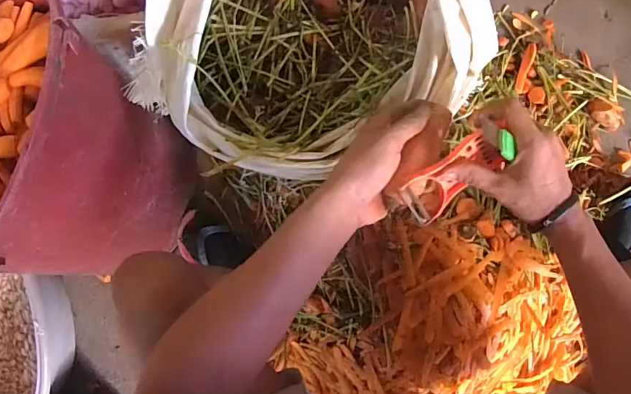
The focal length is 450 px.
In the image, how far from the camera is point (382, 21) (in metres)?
0.627

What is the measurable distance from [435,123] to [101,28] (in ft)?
2.610

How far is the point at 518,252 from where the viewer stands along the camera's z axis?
0.627 metres

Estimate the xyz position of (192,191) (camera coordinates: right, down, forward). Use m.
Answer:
(-0.259, -0.008, 0.921)

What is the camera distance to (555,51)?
2.882 ft

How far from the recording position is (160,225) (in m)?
0.842

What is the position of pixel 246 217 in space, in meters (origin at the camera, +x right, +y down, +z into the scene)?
(-0.148, 0.046, 0.954)

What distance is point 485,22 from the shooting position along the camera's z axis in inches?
18.44

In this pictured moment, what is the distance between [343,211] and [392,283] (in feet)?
0.876

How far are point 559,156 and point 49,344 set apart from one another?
949 millimetres

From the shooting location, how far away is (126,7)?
0.902 meters

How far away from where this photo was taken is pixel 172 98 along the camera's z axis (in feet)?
1.826

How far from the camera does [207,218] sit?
3.069 ft

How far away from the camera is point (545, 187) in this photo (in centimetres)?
36.4

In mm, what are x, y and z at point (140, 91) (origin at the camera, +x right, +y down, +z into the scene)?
(-289, -160, 673)

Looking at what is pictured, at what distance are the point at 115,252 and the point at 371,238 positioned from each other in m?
0.437
